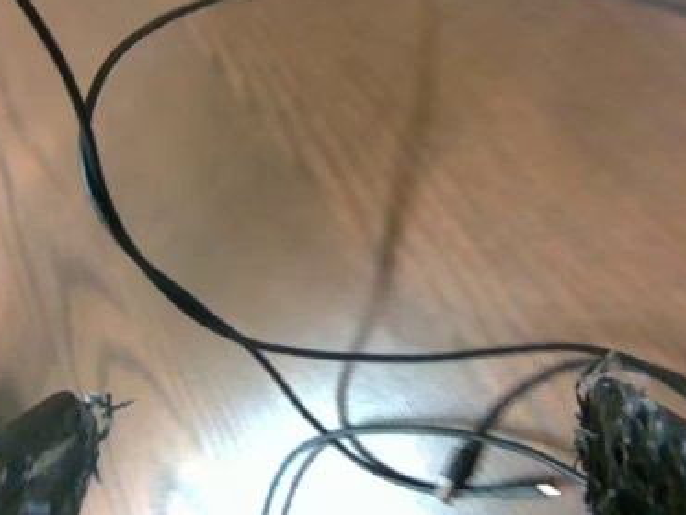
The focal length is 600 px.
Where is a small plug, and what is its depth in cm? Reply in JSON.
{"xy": [462, 462], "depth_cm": 33.1}
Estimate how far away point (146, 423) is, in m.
0.441
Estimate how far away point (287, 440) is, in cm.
38.4
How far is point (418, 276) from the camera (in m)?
0.369
